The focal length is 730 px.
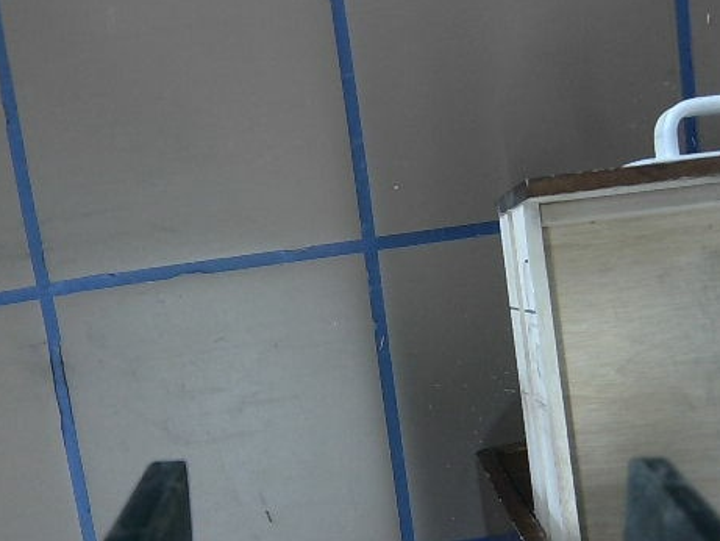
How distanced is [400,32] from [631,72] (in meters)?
0.17

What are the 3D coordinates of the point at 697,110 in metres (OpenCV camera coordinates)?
(0.176, -0.084, 0.385)

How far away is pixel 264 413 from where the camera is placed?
1.769 ft

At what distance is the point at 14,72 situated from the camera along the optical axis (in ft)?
1.69

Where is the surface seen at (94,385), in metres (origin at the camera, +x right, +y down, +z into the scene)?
(-0.196, 0.085, 0.535)

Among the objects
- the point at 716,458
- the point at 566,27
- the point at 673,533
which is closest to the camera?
the point at 673,533

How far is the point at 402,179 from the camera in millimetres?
528

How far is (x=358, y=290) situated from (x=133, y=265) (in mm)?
164

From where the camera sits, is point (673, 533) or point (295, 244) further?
point (295, 244)

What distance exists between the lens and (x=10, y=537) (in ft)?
1.78

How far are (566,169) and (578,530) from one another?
25.7 centimetres

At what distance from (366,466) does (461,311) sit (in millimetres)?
136

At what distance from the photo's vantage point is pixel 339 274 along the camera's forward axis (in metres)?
0.53

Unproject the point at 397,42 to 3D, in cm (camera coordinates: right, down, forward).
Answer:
(2.6, -16.0, 52.1)

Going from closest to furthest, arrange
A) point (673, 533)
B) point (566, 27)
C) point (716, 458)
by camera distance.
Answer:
point (673, 533) < point (716, 458) < point (566, 27)

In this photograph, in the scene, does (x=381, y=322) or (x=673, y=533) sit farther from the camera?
(x=381, y=322)

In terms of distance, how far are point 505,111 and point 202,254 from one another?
241 millimetres

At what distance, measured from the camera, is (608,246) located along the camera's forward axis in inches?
16.61

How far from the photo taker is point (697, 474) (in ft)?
1.36

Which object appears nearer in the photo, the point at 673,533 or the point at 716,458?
the point at 673,533

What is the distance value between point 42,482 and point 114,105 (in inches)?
11.16

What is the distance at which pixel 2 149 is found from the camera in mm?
520

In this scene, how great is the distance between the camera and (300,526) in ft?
1.79
